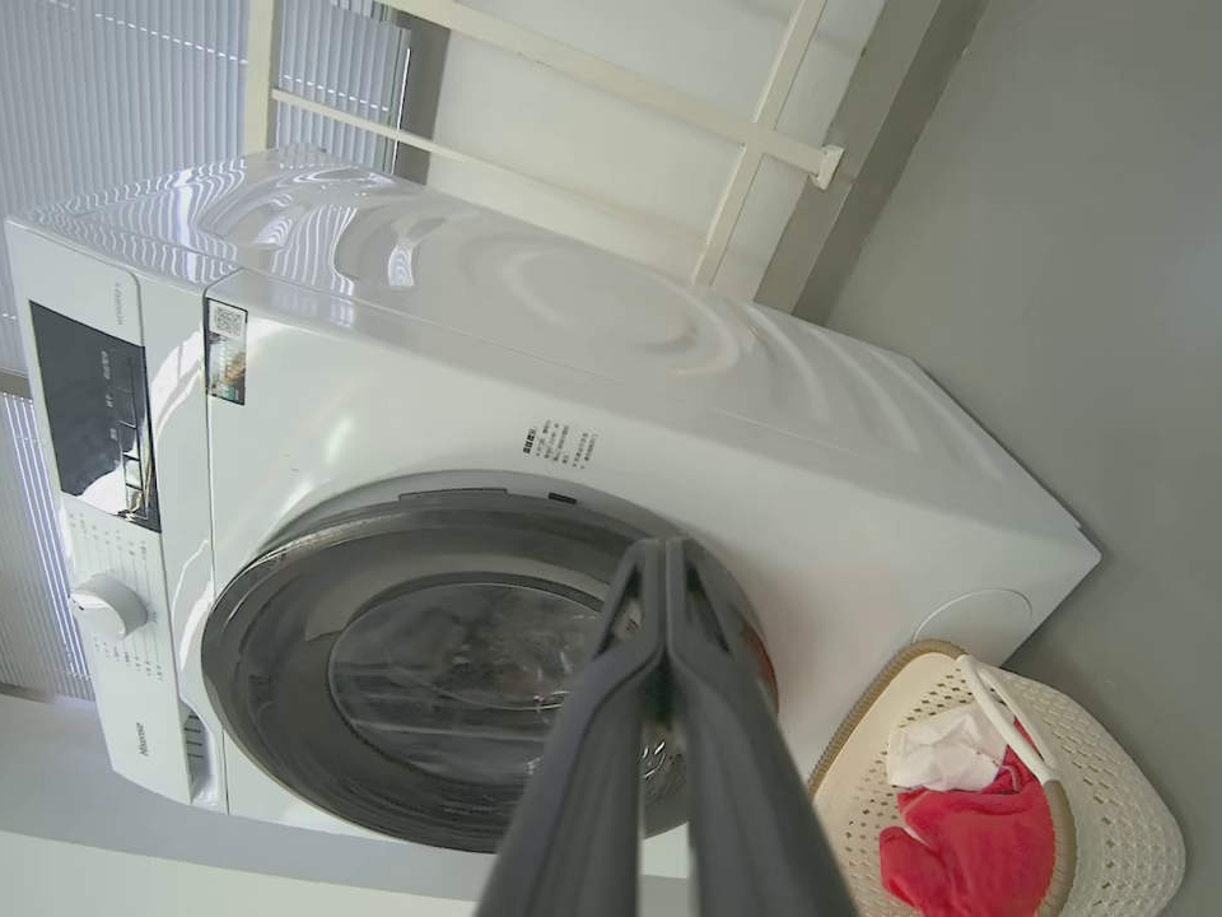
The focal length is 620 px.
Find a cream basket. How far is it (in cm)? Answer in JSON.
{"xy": [1118, 864], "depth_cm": 37.7}
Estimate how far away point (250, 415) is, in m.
0.409
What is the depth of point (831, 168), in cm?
115.1
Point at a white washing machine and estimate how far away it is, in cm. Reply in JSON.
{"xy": [387, 399], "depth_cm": 40.8}
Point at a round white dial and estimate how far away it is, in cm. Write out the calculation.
Pixel: (111, 613)
Edges: (88, 579), (125, 634)
Apparent span = √((125 − 88)² + (634 − 579)²) = 66 px
True span ≈ 5.2 cm
Depth = focal length × true span ÷ apparent span = 620 × 5.2 ÷ 66 = 48.8 cm
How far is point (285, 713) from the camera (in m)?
0.533
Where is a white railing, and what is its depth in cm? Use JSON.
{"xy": [755, 131], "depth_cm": 114.6}
